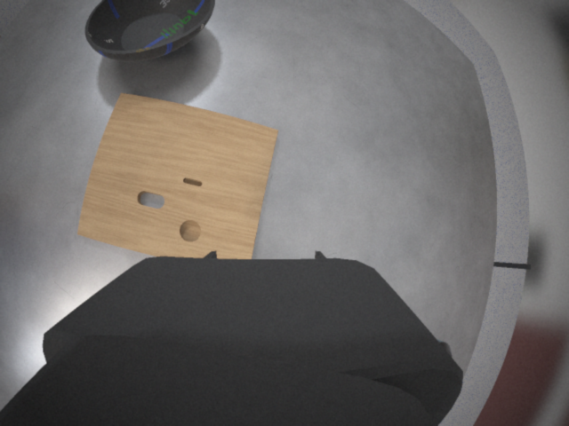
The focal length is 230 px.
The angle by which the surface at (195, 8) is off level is 47 degrees.
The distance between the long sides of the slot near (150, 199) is 0.4 inches.
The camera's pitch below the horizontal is 70 degrees.
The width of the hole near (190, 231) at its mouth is 0.7 inches.
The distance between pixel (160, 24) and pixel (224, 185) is 7.8 inches.
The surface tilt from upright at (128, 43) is 90 degrees.
